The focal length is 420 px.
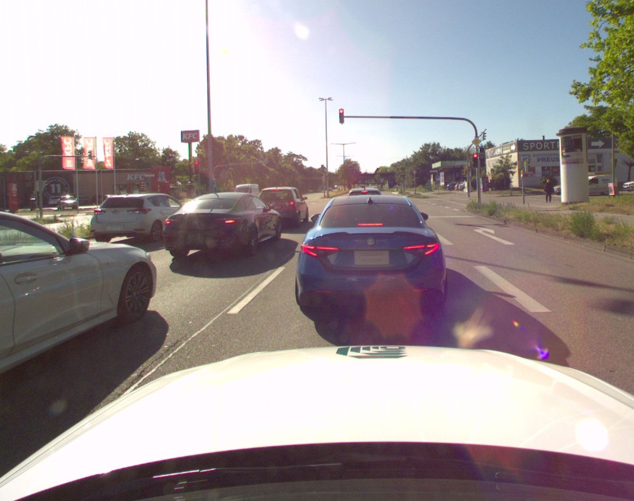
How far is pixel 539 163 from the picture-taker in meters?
50.8

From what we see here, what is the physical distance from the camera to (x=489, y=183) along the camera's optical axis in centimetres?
5213

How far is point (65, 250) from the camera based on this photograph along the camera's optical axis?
439 cm

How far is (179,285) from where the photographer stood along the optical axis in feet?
24.1

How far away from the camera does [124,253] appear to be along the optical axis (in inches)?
203

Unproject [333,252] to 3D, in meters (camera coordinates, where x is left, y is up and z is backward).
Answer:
(-0.21, -0.02, -4.78)

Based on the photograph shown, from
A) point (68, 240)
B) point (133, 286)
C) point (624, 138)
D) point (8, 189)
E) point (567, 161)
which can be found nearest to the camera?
point (68, 240)

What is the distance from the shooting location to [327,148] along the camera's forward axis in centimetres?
6042

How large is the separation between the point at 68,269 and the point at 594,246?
10.5 m

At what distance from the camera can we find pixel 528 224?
46.8ft

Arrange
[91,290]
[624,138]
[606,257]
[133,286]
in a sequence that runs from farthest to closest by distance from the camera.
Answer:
[624,138]
[606,257]
[133,286]
[91,290]

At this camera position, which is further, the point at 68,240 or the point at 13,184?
the point at 13,184

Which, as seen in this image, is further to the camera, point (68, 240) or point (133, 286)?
point (133, 286)

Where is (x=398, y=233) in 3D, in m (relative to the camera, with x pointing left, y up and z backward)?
(-0.93, 0.19, -4.64)

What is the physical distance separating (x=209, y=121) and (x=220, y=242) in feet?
63.1

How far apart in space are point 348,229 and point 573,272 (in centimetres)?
470

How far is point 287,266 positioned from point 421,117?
18.1m

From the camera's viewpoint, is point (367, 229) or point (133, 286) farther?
point (133, 286)

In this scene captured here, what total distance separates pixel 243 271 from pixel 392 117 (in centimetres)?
1826

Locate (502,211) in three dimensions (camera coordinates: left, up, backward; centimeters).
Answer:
(-871, 174, -1885)

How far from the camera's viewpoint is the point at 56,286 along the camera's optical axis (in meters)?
4.04

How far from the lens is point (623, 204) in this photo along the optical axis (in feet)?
53.1

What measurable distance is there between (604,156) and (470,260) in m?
54.9
